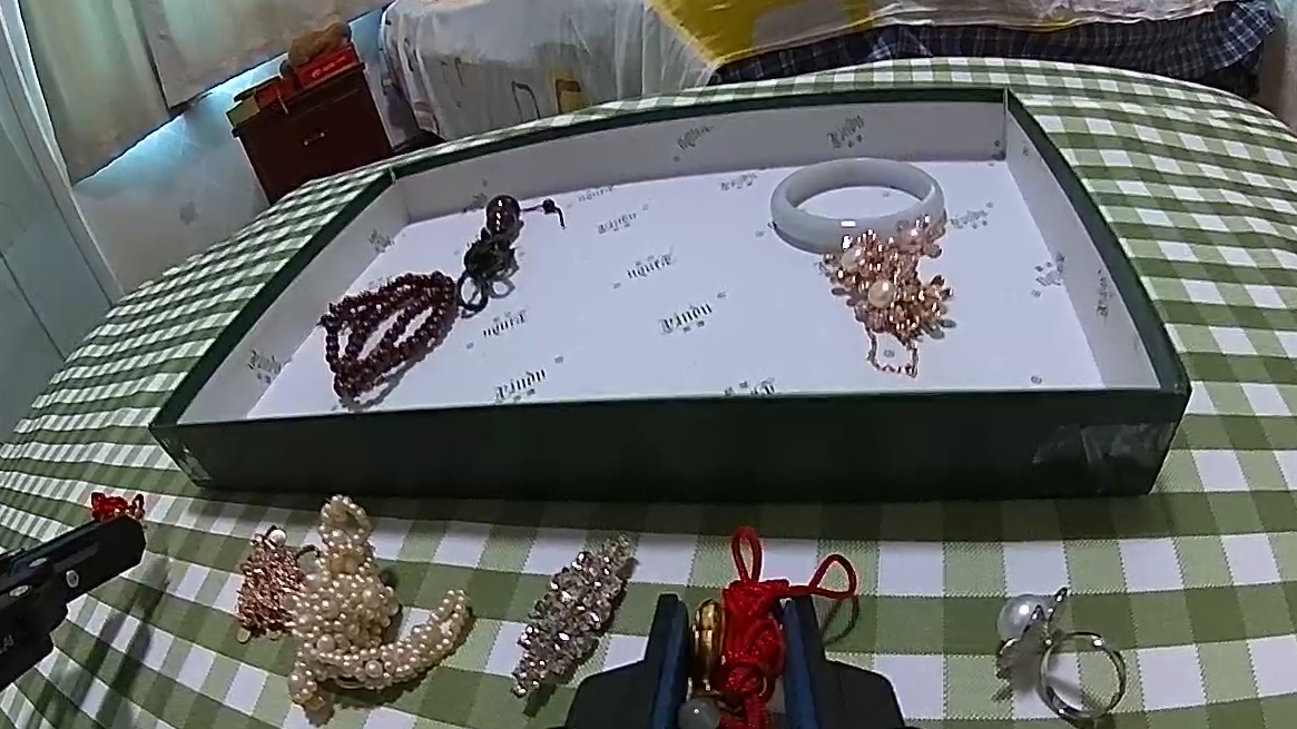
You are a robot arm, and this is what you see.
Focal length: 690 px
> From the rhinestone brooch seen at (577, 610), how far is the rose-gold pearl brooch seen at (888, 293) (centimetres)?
~13.0 centimetres
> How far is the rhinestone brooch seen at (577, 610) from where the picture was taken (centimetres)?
Its depth is about 14.9 centimetres.
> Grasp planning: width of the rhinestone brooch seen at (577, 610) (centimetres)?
Around 1.7 centimetres, I'd say.
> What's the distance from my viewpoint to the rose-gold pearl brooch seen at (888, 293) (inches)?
8.0 inches from the camera.
